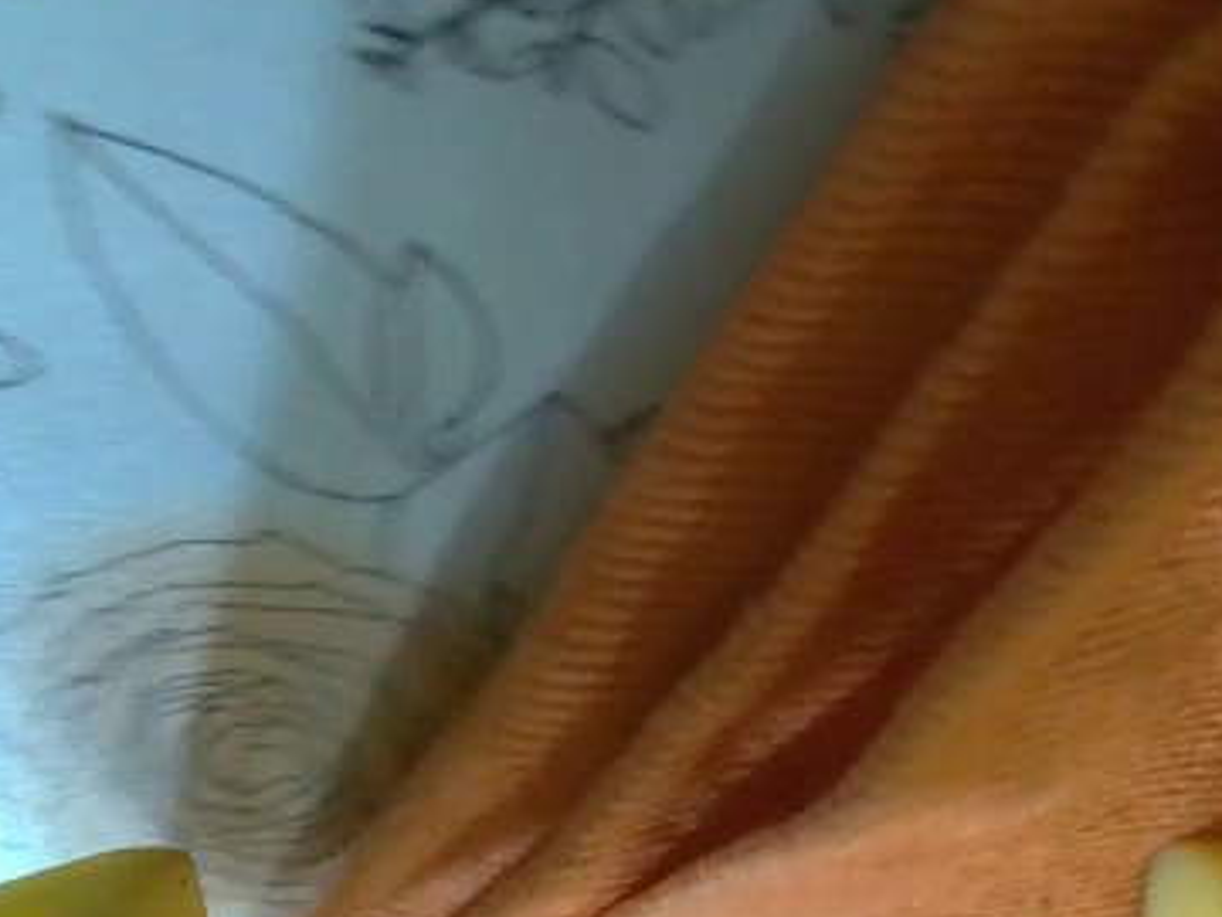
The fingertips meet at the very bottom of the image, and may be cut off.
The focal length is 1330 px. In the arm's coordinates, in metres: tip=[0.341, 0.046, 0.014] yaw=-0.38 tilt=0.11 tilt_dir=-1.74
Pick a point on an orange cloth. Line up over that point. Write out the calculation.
Orange cloth: at (1203, 436)
Spot straight below the gripper: (678, 904)
Offset right in the image ≈ 0.028 m
Offset up in the image ≈ 0.041 m
Image right, in the arm's axes = (cos(yaw), sin(yaw)) = (cos(-0.38), sin(-0.38)) = (0.929, -0.371)
Image up, in the arm's axes = (-sin(yaw), cos(yaw)) = (0.371, 0.929)
Move = offset right × image right + offset up × image up = 0.028 × (0.929, -0.371) + 0.041 × (0.371, 0.929) = (0.041, 0.028) m
New position = tip + move = (0.341, 0.046) + (0.041, 0.028) = (0.382, 0.074) m
Distance to move = √(0.041² + 0.028²) = 0.050 m
Lined up to begin with (within 0.02 m)? 0.050 ≥ 0.02, so no
